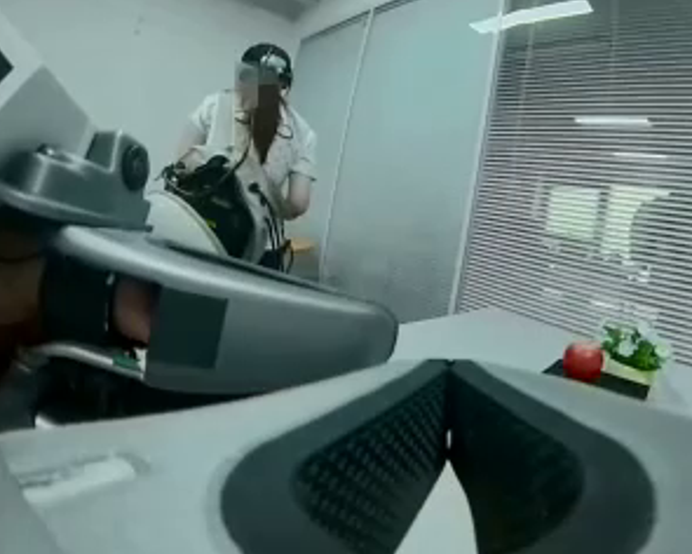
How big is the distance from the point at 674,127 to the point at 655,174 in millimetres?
174

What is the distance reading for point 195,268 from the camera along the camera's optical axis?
0.324 feet

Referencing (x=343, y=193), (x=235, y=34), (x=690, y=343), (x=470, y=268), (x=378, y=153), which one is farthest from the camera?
(x=235, y=34)

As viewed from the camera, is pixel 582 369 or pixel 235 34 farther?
pixel 235 34

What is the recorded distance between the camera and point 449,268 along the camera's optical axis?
156.5 cm

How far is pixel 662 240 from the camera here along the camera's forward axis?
82.9cm

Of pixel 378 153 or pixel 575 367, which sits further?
pixel 378 153

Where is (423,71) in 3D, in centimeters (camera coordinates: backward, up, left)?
(-165.1, 108.7, -37.2)

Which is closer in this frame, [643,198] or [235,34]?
[643,198]

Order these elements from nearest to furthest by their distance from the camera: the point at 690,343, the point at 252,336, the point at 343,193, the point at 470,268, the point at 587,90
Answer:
the point at 252,336
the point at 690,343
the point at 587,90
the point at 470,268
the point at 343,193

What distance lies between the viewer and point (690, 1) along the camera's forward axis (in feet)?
1.882

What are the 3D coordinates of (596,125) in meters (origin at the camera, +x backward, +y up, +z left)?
(-0.959, 0.510, -0.875)

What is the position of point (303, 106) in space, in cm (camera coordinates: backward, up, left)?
(-270.9, 133.9, 39.5)

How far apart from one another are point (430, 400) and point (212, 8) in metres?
3.581

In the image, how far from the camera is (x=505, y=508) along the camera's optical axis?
82 mm

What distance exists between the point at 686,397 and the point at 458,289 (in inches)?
39.13

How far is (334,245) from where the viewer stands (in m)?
2.318

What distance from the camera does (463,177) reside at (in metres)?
1.474

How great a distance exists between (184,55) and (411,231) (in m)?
2.471

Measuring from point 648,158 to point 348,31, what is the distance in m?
2.270

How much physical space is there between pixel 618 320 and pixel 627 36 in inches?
41.24

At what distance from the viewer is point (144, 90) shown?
2.558 m

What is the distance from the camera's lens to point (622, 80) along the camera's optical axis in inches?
33.41
